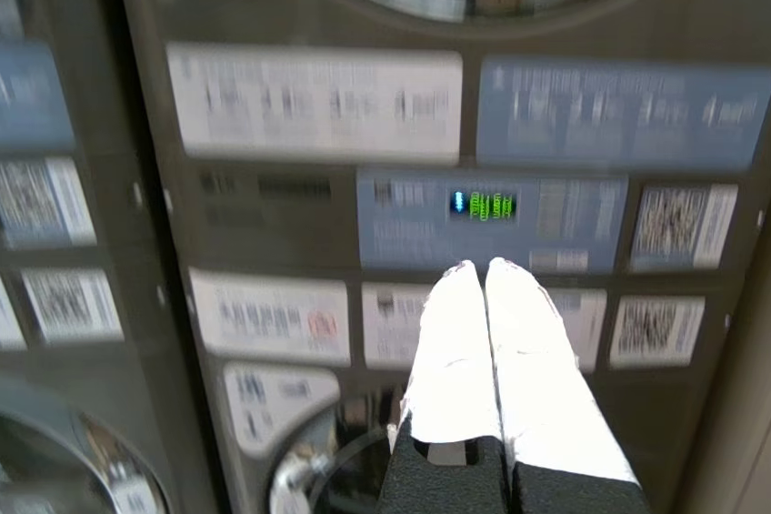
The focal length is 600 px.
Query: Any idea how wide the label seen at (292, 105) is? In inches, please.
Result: Approximately 4.1 inches.
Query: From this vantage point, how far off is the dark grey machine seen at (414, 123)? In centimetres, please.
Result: Approximately 58.0 centimetres.
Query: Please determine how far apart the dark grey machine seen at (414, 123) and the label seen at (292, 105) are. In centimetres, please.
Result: Approximately 11.9 centimetres.
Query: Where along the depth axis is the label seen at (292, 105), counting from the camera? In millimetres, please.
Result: Approximately 577 millimetres.
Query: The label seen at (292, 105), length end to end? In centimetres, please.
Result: Approximately 28.1 centimetres.
